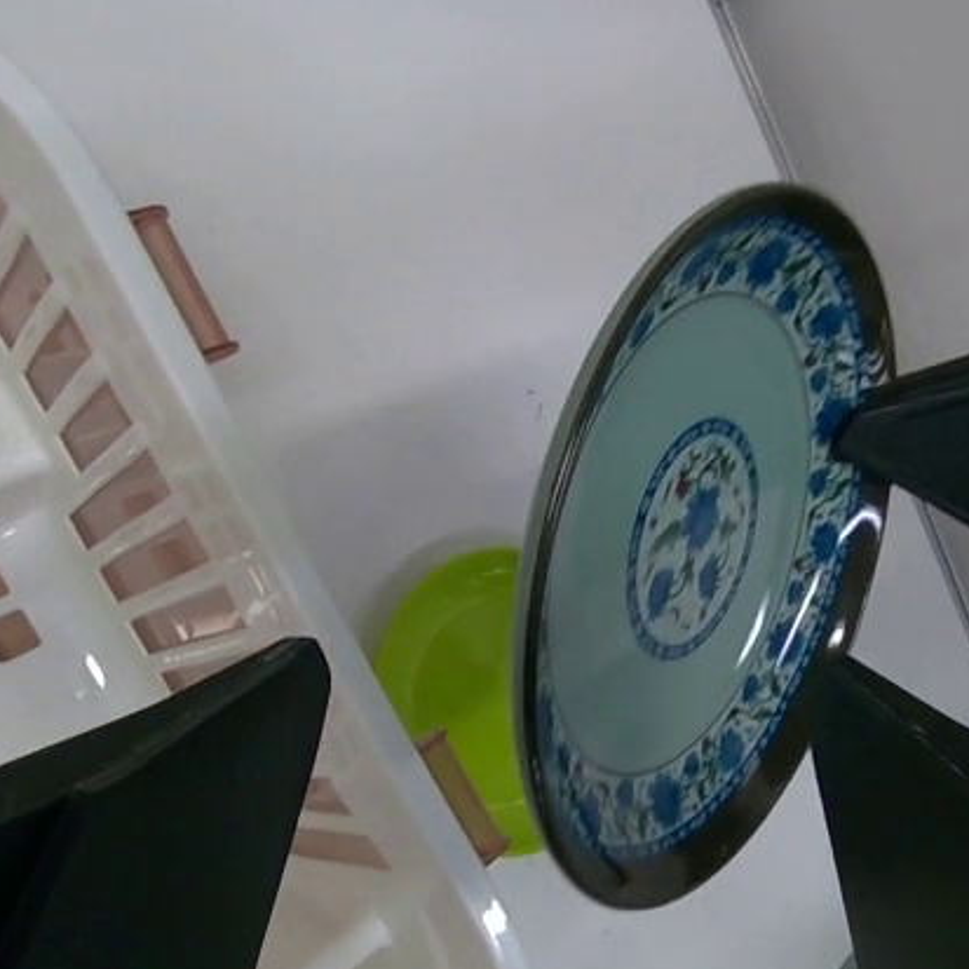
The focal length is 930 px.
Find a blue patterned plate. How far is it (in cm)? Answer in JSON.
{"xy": [700, 543], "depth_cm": 20.3}
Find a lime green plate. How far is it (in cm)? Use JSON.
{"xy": [444, 660], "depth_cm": 44.6}
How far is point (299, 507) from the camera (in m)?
0.419
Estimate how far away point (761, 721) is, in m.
0.234
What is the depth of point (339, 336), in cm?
44.4
